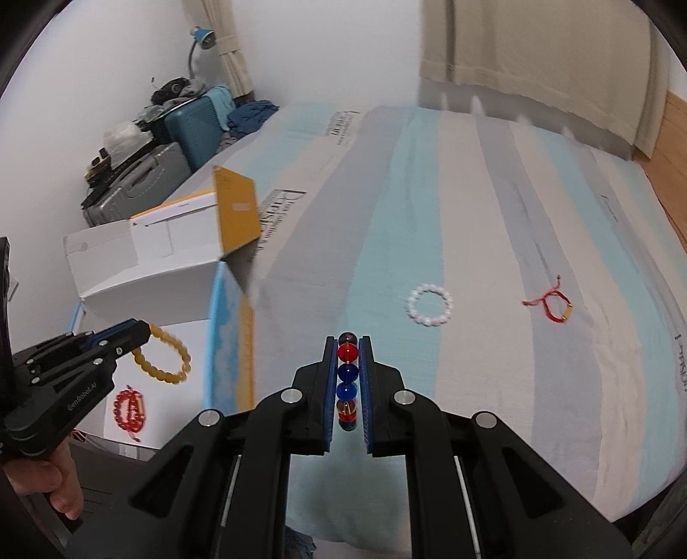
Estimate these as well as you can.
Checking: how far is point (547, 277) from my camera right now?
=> 15.4 inches
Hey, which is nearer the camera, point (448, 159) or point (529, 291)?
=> Point (529, 291)
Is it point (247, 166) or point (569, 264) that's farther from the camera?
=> Point (247, 166)
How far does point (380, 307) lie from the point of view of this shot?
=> 15.2 inches
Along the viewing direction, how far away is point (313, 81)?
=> 37.8 inches
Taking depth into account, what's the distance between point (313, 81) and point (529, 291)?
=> 47.4 inches
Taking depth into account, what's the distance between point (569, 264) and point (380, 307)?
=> 16.3 inches
